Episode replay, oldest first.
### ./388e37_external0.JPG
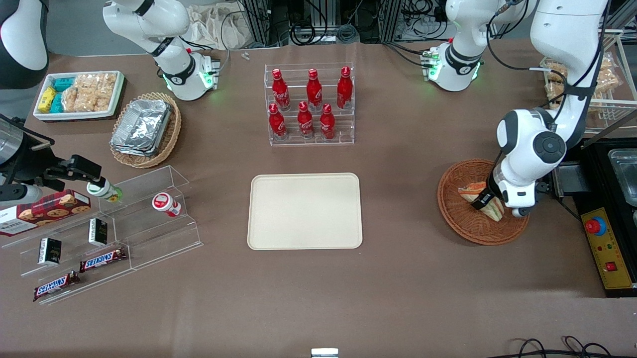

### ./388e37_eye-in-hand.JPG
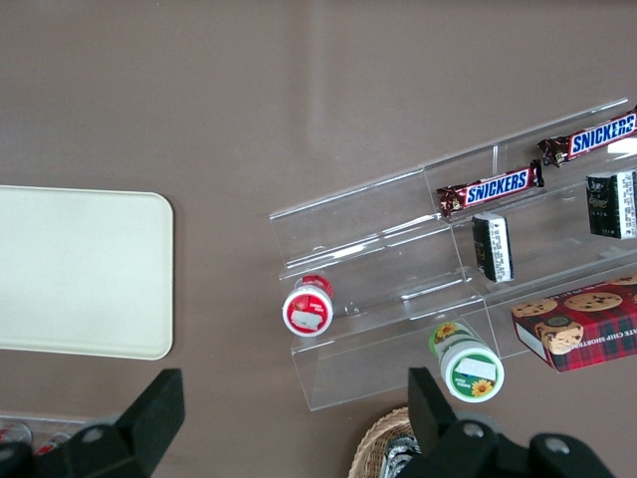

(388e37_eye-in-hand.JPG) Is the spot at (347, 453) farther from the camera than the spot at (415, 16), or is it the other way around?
spot at (347, 453)
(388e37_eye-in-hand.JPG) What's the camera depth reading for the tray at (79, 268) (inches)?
24.3
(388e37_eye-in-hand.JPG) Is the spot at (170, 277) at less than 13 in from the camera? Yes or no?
no
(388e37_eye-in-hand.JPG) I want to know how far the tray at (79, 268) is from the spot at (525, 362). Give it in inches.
27.3
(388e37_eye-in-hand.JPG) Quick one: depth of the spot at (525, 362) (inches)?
23.2
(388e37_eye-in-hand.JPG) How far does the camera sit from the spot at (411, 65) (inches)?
21.7
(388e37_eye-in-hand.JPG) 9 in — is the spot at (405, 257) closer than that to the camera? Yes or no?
no
